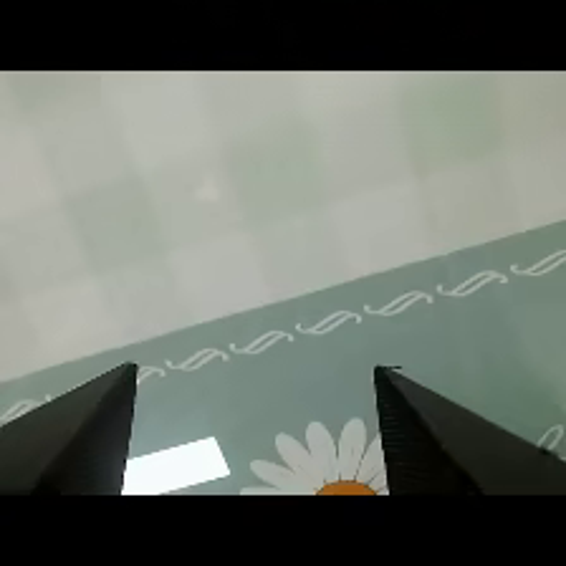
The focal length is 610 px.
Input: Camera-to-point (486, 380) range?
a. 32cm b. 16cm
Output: a. 32cm
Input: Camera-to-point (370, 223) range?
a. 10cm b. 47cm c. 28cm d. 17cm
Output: c. 28cm
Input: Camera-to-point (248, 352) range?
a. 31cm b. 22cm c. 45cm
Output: a. 31cm
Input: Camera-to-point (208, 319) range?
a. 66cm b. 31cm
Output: b. 31cm
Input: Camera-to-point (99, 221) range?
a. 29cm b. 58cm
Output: a. 29cm
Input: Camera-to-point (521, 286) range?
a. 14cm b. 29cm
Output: b. 29cm
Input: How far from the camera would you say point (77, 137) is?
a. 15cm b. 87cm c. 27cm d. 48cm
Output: c. 27cm
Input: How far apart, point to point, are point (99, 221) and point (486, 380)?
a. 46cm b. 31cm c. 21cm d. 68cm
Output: c. 21cm
